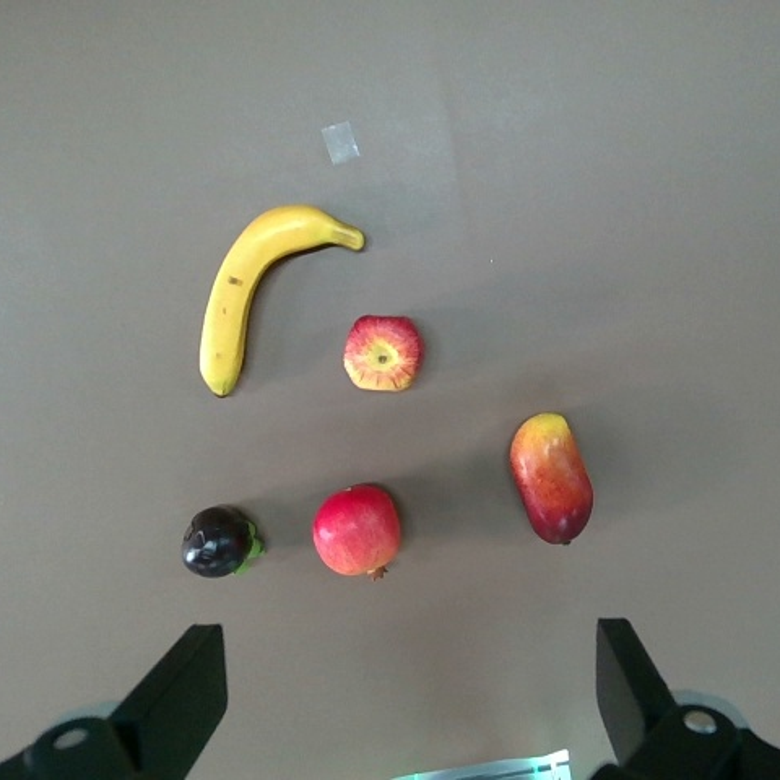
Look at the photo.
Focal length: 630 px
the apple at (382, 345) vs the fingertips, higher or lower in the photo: Higher.
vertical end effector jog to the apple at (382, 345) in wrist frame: Up by 0.073 metres.
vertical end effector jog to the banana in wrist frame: Up by 0.166 metres.
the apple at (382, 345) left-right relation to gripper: Left.
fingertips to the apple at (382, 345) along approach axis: 0.353 metres.
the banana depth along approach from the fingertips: 0.365 metres.
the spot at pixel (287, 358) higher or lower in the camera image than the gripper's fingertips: Higher.
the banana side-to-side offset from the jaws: Left by 0.132 metres.
